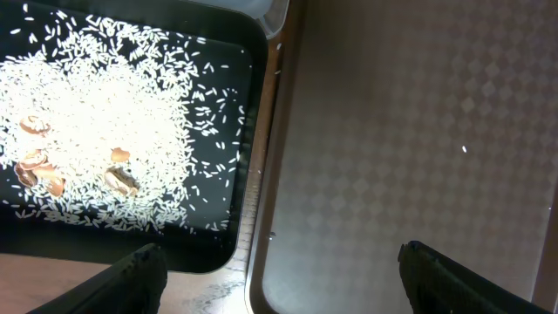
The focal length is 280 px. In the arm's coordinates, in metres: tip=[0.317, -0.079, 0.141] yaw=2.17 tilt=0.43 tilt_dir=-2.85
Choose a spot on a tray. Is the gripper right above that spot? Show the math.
Tray: at (198, 247)
Going straight down, the gripper lands at: (256, 189)
Offset right in the picture ≈ -0.049 m
Offset up in the picture ≈ -0.048 m
Picture right, in the arm's axes = (cos(yaw), sin(yaw)) = (cos(2.17), sin(2.17)) = (-0.564, 0.826)
Picture up, in the arm's axes = (-sin(yaw), cos(yaw)) = (-0.826, -0.564)
Move = offset right × picture right + offset up × picture up = -0.049 × (-0.564, 0.826) + (-0.048) × (-0.826, -0.564) = (0.067, -0.013) m
New position = tip + move = (0.317, -0.079) + (0.067, -0.013) = (0.384, -0.092) m
Distance to move = √(0.067² + (-0.013)²) = 0.068 m
Lined up (within 0.02 m)? 0.068 ≥ 0.02, so no
